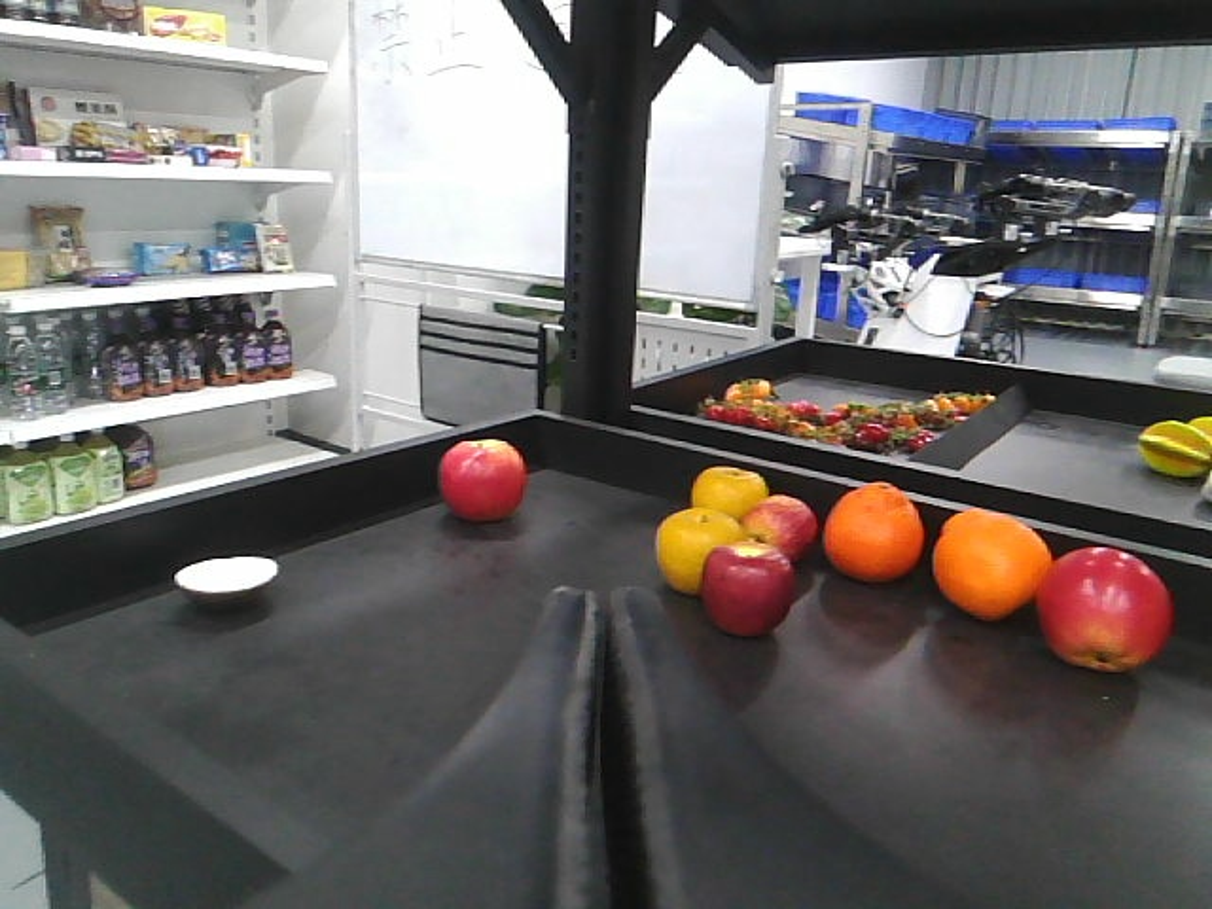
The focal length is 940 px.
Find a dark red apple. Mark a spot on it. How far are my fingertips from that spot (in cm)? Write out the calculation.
Where the fingertips would meet: pixel (602, 661), depth ≈ 12.0 cm
Dark red apple: pixel (747, 591), depth ≈ 76.3 cm
Ahead = object depth - fingertip depth = 76.3 - 12.0 = 64.3 cm
Right of the fingertips ≈ 11.8 cm
Down from the fingertips ≈ 10.4 cm
Straight-line distance = √(ahead² + right² + down²) = √(64.3² + 11.8² + 10.4²) = 66.2 cm
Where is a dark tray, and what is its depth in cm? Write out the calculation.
Position in the image: (1050, 453)
Edges: (669, 376), (1143, 462)
Size in the image = √((1143 - 669)² + (462 - 376)²) = 482 px
Actual size ≈ 68.9 cm
Depth = focal length · actual size / size in the image = 940 · 68.9 / 482 = 134.4 cm
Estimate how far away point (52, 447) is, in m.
2.400
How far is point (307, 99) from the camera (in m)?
2.952
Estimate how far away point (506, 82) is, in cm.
210.7
